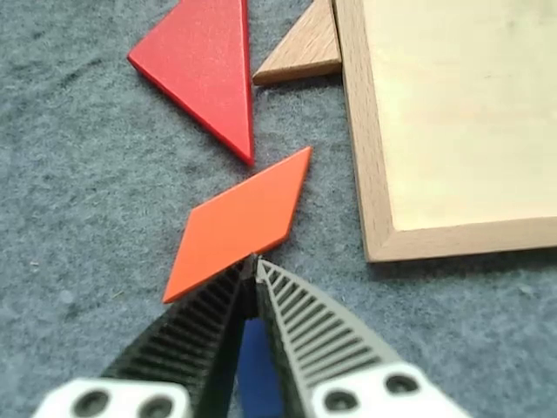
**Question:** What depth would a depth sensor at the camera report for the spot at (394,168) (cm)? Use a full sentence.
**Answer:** The depth of the spot at (394,168) is 14.3 centimetres.

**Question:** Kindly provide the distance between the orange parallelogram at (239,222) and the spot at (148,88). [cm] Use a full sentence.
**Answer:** The real-world distance between the orange parallelogram at (239,222) and the spot at (148,88) is approximately 7.1 centimetres.

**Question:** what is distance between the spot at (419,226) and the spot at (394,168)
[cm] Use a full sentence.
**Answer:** The direct distance between the spot at (419,226) and the spot at (394,168) works out to 2.3 centimetres.

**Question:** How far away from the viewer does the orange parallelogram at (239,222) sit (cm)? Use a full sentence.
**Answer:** The image puts the orange parallelogram at (239,222) at a depth of 13.8 centimetres.

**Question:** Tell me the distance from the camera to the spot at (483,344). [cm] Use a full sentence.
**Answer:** The camera is separated from the spot at (483,344) by 13.0 centimetres.

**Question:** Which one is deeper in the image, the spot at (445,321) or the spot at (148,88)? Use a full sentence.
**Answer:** Comparing how far the spot at (148,88) and the spot at (445,321) are from the camera, the farther is the spot at (148,88).

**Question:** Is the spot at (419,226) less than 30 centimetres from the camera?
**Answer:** yes

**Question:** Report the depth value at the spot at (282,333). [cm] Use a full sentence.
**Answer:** The estimated depth of the spot at (282,333) from the camera is 9.0 centimetres.

